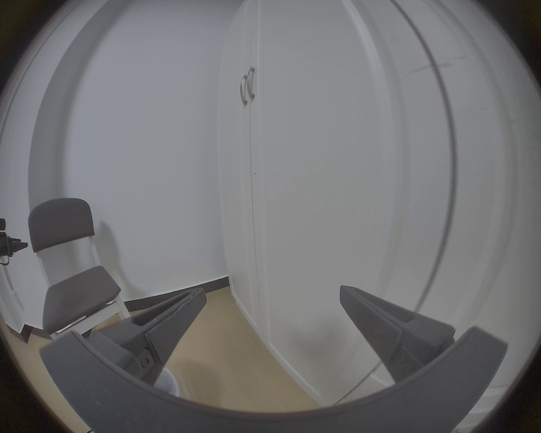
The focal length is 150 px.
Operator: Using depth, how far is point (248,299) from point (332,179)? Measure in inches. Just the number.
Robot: 24.1
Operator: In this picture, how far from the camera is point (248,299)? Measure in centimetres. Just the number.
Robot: 60.3
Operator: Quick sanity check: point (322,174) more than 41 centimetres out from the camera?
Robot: no
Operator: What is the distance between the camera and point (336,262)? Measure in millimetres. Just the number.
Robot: 213
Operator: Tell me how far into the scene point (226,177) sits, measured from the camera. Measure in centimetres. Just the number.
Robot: 59.4
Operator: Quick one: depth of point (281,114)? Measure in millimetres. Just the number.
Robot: 262
